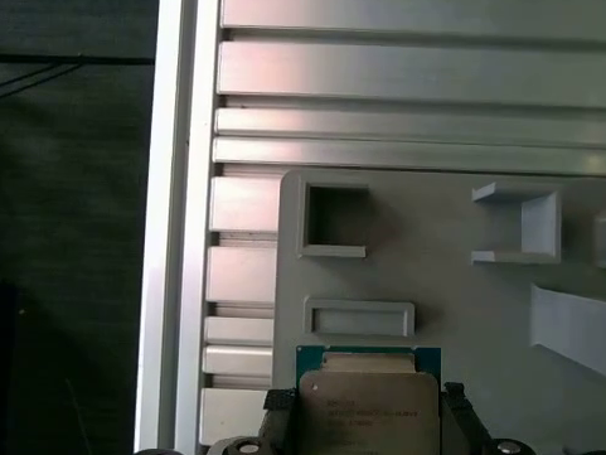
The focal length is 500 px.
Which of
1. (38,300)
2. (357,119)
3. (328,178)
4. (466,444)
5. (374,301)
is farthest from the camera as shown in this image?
(38,300)

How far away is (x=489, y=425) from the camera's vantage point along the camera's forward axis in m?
0.262

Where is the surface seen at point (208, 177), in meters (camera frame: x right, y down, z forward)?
(-0.053, -0.029, 0.285)

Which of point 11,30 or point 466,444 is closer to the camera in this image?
point 466,444

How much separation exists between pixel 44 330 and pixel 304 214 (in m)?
1.103

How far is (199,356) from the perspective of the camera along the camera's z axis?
11.16 inches

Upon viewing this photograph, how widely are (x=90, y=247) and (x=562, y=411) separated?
1085mm

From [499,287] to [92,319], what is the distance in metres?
1.062

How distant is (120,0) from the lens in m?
1.180

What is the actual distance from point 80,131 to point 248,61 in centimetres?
101.4

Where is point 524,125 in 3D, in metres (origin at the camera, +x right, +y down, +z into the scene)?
(0.125, -0.058, 0.272)

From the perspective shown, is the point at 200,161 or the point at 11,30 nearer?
the point at 200,161

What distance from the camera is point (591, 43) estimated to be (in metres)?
0.270

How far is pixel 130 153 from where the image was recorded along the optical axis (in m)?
1.157

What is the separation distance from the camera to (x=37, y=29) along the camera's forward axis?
3.921ft

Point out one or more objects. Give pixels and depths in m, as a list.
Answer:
- shallow pocket (359, 318): 0.260 m
- cpu (365, 435): 0.149 m

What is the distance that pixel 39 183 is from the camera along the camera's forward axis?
1.171m

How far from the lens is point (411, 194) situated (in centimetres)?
27.0
